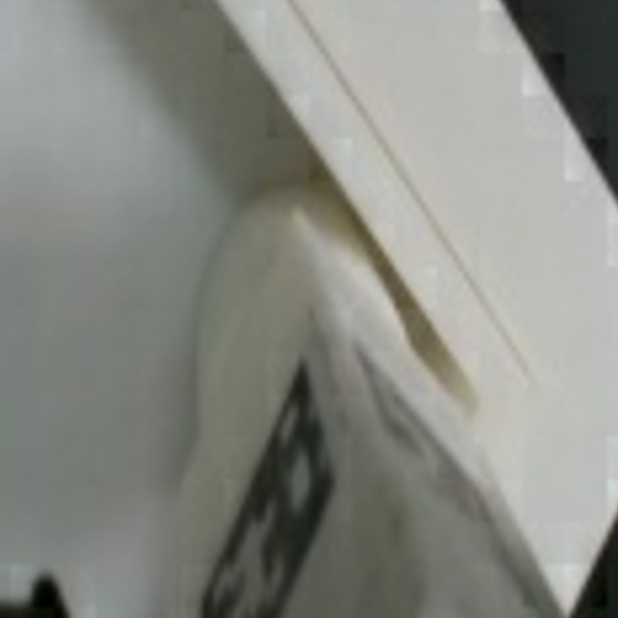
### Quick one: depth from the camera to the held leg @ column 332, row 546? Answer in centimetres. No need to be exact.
~7 cm

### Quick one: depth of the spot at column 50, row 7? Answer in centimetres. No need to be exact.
~13 cm

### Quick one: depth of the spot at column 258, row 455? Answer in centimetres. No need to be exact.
~8 cm

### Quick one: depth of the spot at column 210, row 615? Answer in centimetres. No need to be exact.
~8 cm

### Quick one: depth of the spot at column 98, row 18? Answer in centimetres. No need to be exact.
~14 cm

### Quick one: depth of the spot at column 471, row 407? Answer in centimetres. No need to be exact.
~13 cm

